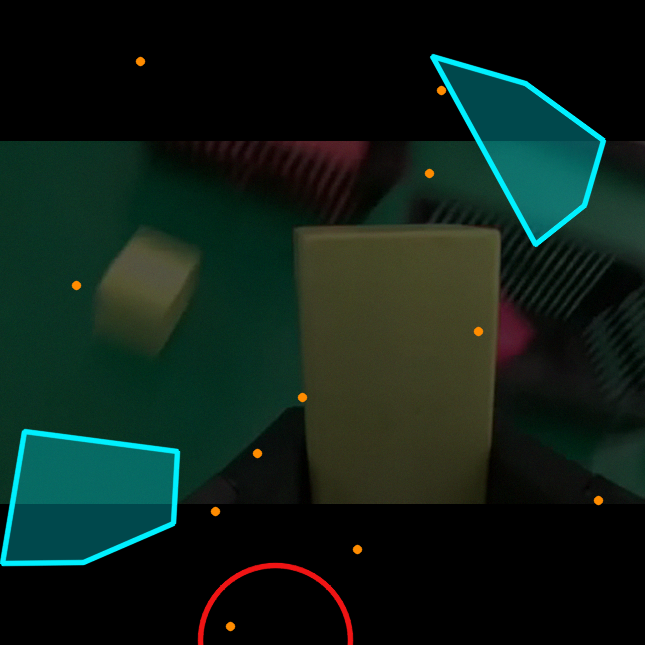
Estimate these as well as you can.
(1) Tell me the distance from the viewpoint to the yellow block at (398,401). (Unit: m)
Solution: 0.081
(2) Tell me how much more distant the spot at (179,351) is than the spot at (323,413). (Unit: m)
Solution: 0.149
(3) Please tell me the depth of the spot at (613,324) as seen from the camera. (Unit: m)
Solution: 0.296
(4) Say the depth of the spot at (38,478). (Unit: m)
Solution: 0.182
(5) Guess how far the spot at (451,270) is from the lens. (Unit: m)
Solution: 0.077
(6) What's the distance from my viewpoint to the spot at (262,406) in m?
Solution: 0.226
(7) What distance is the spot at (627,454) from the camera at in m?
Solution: 0.271
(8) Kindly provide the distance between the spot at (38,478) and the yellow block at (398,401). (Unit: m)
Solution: 0.155
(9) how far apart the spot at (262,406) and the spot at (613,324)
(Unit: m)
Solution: 0.206
